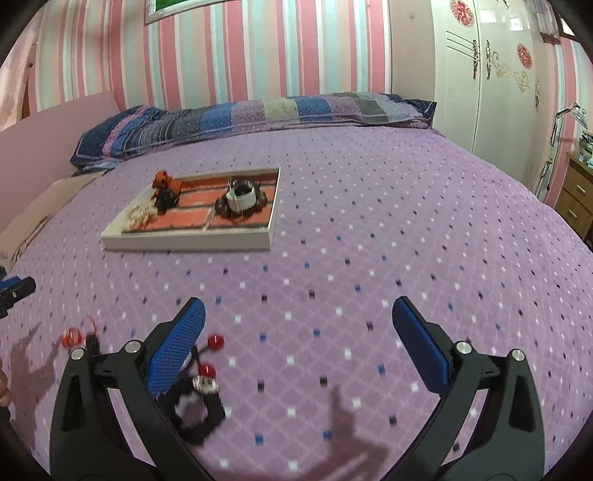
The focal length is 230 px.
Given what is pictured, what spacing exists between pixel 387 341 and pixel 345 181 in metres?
0.371

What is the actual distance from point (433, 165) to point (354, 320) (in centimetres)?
57.9

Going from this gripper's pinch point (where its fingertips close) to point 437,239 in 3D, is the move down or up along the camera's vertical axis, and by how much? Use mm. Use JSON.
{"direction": "up", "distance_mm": 30}

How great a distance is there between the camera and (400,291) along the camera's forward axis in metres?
0.239

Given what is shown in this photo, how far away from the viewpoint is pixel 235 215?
38.0cm

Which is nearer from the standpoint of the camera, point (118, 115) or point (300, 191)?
point (300, 191)

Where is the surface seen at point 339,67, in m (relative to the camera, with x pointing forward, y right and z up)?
(1.326, 0.317, 1.236)

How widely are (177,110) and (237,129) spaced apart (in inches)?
35.29

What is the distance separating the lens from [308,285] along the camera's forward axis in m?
0.257

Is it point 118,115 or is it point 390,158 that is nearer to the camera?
point 390,158

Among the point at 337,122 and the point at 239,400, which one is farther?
the point at 337,122

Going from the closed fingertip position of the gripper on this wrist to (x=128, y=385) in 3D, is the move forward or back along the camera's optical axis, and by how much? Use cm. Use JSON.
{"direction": "back", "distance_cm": 8.6}

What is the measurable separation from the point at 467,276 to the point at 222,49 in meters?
1.840

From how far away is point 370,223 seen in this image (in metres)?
0.356

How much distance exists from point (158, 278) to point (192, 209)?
0.187 meters

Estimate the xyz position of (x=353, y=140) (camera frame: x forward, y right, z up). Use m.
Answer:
(0.797, 0.218, 0.361)

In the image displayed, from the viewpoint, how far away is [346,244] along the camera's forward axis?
31.5cm

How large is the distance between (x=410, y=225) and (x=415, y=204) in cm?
8.3

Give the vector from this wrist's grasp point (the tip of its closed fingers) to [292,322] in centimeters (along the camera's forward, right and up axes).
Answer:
(8.8, -0.5, -5.0)

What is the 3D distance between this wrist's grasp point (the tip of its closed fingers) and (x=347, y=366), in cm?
10.0

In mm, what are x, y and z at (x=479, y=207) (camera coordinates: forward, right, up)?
(379, 400, 61)

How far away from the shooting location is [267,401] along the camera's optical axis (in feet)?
0.492

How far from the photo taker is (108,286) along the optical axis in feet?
0.831

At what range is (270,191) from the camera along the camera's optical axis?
0.461 m

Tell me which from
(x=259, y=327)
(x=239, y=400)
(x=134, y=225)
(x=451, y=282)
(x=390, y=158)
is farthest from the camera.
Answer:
(x=390, y=158)

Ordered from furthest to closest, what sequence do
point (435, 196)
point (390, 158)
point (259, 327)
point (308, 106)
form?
1. point (308, 106)
2. point (390, 158)
3. point (435, 196)
4. point (259, 327)

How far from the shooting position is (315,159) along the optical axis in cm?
60.6
